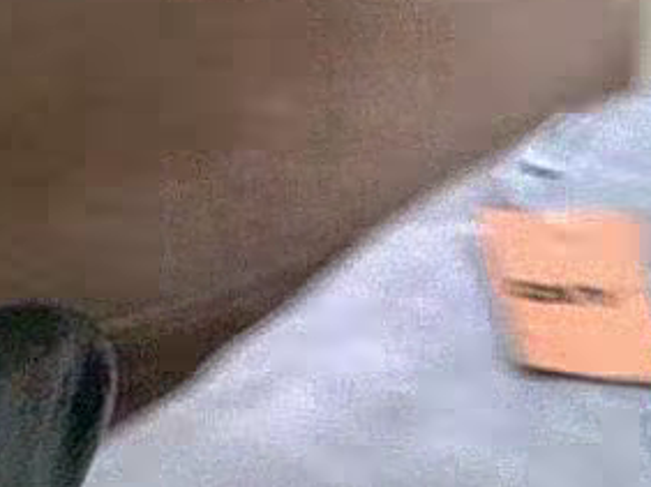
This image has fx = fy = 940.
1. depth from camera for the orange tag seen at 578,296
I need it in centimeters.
Estimated at 24.8 centimeters.
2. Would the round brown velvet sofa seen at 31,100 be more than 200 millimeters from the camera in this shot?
Yes
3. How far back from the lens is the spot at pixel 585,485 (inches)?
Around 9.0 inches.
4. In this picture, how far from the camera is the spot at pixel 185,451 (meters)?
It's 0.210 meters away.
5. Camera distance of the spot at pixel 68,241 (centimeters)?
The spot at pixel 68,241 sits about 29.3 centimeters away.
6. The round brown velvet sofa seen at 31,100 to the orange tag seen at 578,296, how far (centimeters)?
18.9 centimeters
